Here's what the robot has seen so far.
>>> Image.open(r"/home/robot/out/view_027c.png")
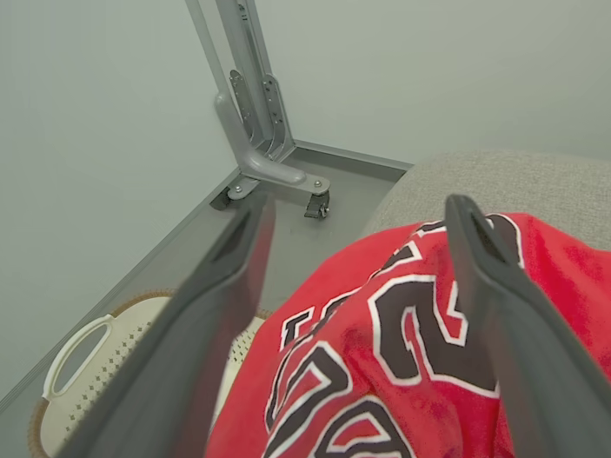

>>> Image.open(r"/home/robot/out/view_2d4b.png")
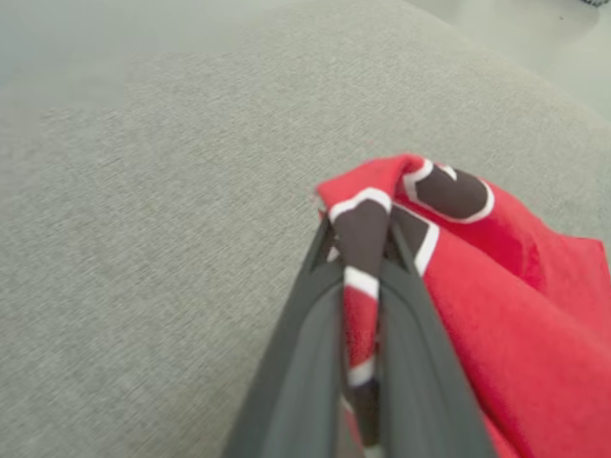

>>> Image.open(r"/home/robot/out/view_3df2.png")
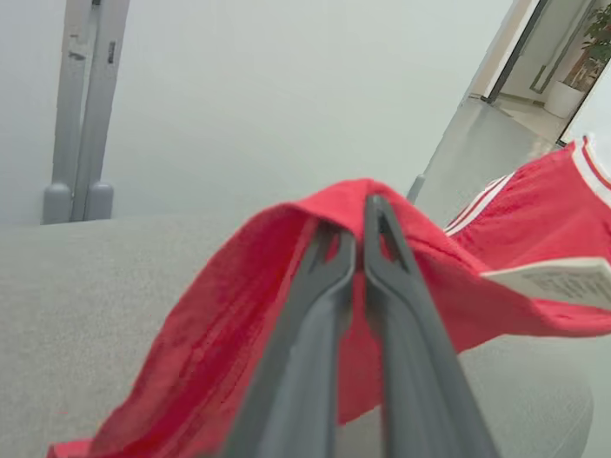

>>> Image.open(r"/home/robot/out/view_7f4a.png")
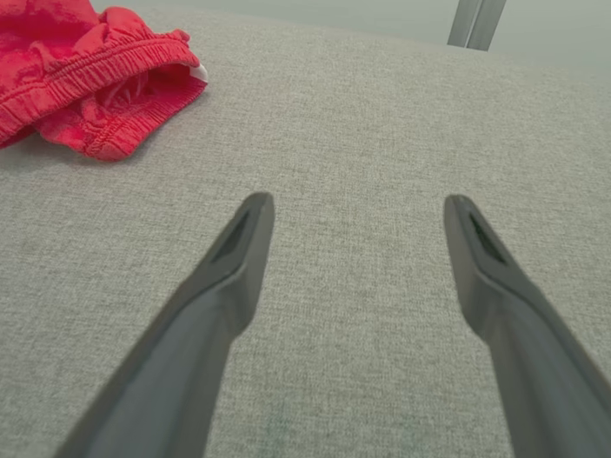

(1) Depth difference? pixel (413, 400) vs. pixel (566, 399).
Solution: 109 millimeters
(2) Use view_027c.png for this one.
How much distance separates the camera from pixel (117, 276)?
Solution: 763 millimeters
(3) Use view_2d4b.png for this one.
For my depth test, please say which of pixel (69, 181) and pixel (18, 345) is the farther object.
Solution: pixel (69, 181)
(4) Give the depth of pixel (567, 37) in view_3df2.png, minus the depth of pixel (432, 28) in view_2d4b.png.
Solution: 3366 millimeters
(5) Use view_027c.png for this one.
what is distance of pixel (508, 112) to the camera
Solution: 640 millimeters
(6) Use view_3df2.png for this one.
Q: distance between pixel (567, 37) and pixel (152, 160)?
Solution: 4561 millimeters
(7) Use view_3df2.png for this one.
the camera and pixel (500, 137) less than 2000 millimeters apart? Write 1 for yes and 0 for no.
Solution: 0
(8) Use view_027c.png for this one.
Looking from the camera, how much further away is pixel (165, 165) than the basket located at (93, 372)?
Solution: 236 millimeters
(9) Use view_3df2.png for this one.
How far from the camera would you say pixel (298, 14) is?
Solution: 779 millimeters
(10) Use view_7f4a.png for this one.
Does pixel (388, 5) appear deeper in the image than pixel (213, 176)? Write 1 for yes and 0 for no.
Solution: 1
